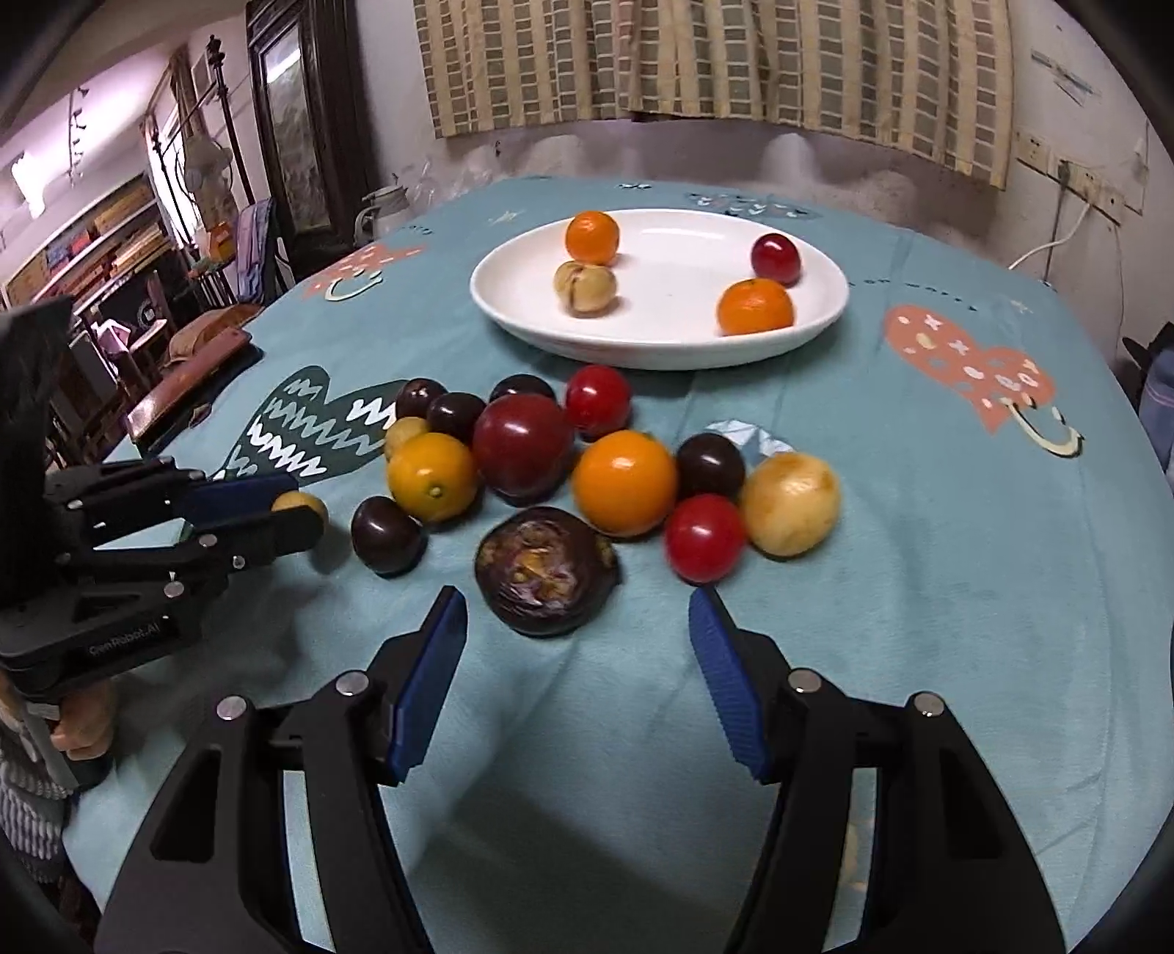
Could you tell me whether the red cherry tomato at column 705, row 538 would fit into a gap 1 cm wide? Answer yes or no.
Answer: No.
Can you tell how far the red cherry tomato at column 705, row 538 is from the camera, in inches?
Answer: 5.7
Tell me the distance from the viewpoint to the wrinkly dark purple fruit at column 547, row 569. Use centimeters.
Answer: 14.1
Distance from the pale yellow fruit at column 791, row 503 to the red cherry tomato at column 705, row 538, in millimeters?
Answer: 33
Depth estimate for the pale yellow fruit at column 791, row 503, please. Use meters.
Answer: 0.142
